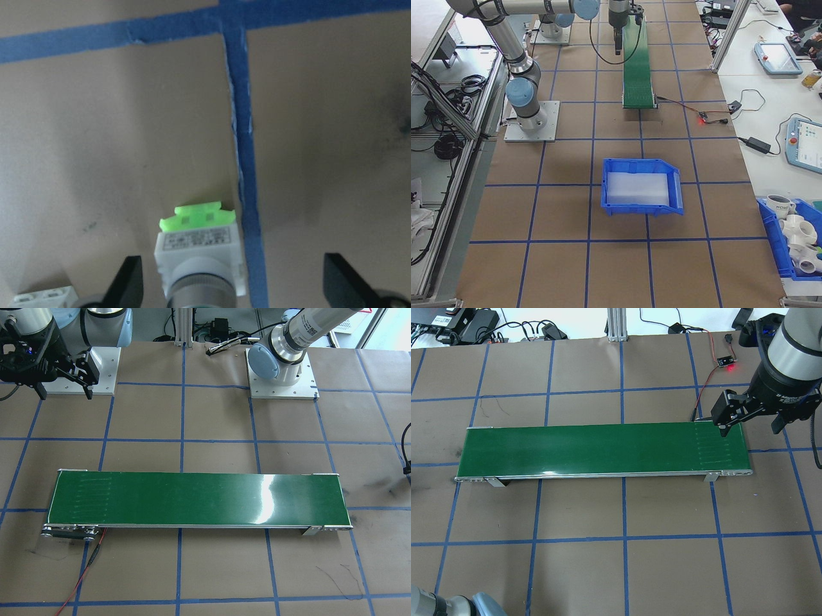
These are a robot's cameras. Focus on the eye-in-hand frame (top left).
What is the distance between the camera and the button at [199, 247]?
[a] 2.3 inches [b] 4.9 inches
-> [b]
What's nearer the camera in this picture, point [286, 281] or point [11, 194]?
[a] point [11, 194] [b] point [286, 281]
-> [a]
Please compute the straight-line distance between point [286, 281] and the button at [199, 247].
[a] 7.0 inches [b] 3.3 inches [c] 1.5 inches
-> [b]
